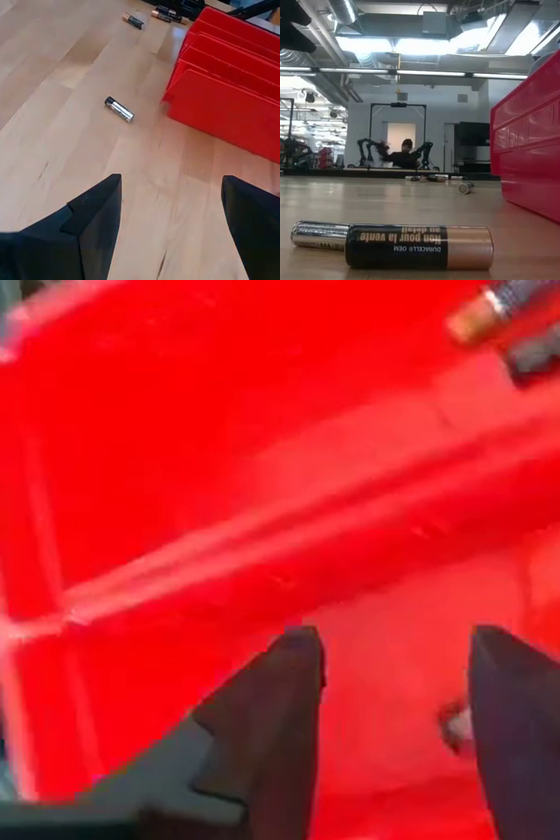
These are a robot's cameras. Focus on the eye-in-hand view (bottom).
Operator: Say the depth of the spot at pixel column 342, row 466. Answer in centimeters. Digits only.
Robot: 29.4
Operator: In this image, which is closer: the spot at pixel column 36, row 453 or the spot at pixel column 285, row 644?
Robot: spot at pixel column 285, row 644
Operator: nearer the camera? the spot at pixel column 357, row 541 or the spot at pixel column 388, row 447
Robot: spot at pixel column 357, row 541
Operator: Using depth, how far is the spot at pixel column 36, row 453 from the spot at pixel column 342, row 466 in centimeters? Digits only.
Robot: 11.9
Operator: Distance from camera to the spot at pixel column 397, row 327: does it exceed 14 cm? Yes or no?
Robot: Yes.
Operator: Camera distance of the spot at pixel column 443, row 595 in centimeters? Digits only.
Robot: 27.1
